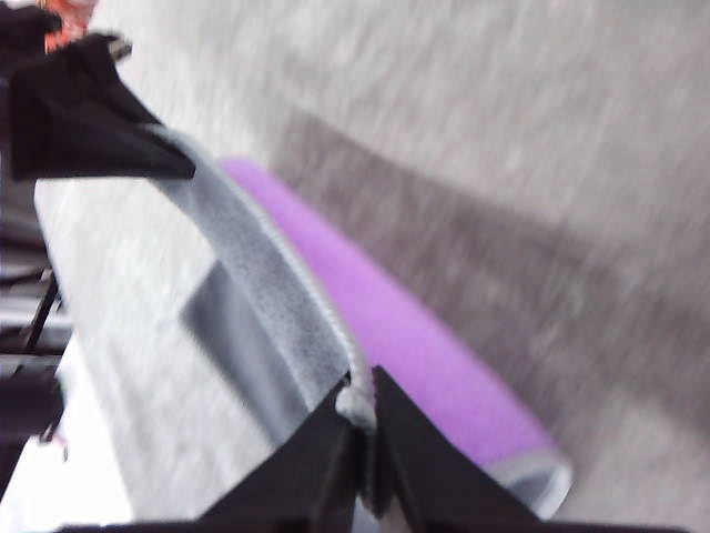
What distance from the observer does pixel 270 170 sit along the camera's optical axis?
1.038ft

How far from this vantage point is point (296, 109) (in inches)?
12.13

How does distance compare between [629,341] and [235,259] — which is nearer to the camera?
[629,341]

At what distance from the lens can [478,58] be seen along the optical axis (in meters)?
0.220

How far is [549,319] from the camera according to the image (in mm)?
178

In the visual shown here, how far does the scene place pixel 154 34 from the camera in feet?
1.649

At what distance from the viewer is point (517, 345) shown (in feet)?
0.606

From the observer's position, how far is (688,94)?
16.0cm

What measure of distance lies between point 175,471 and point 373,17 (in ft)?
1.005

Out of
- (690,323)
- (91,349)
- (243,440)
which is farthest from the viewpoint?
(91,349)

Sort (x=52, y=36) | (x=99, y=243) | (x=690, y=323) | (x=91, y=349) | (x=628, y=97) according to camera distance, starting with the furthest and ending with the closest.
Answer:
(x=99, y=243) > (x=91, y=349) > (x=52, y=36) > (x=628, y=97) > (x=690, y=323)

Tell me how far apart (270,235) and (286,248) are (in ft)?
0.036

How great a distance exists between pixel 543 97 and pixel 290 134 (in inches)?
6.38

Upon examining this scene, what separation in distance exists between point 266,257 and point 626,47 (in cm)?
14.6

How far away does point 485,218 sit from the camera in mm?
203

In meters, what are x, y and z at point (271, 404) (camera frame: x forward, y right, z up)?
(0.267, -0.050, -0.074)

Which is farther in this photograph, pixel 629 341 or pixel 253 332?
pixel 253 332

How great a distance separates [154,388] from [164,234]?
120 mm

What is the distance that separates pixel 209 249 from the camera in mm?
352

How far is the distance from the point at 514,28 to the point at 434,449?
7.37 inches

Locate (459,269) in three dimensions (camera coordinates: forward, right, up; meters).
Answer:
(0.207, 0.039, -0.002)

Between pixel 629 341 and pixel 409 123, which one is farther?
pixel 409 123

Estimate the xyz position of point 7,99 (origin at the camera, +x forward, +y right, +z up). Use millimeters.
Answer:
(194, -138, 64)
